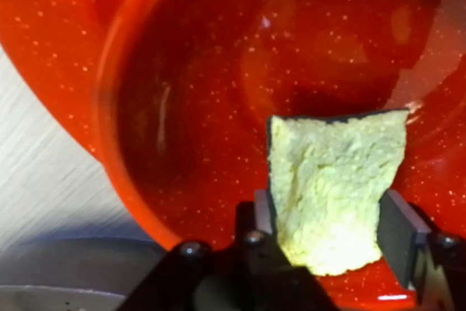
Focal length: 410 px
The sponge at column 337, row 156 measures 4.5 centimetres across.
The depth at the sponge at column 337, row 156 is 15.3 centimetres.
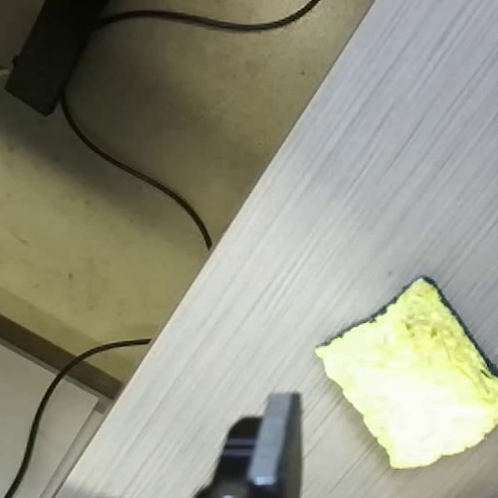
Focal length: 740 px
The yellow sponge at column 410, row 369 measures 5.2 centimetres across.
The depth at the yellow sponge at column 410, row 369 is 27.7 centimetres.
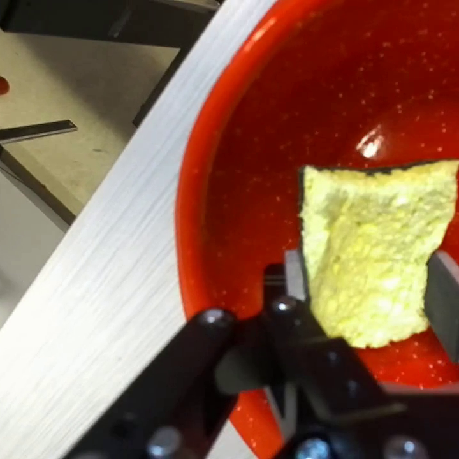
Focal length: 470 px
The depth at the yellow sponge at column 376, row 212 is 15.4 centimetres.
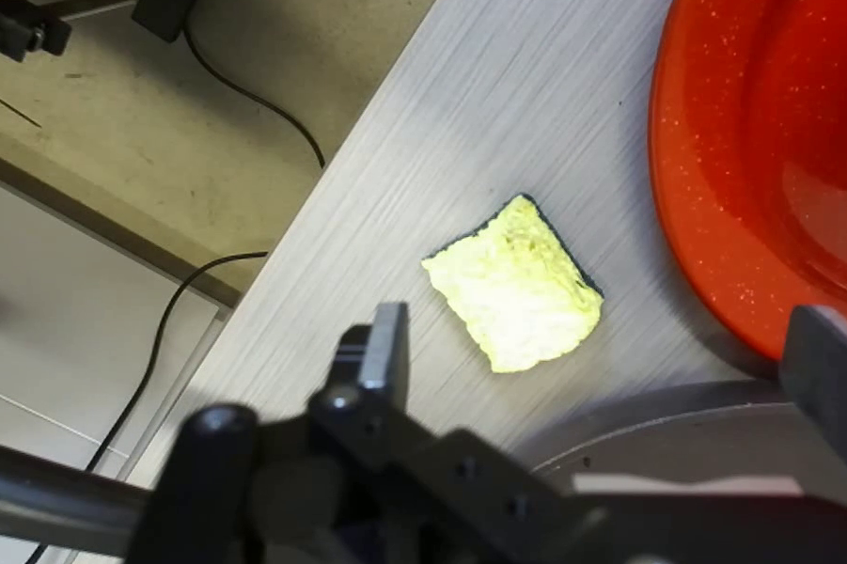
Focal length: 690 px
The depth at the yellow sponge at column 506, row 275 is 27.6 centimetres.
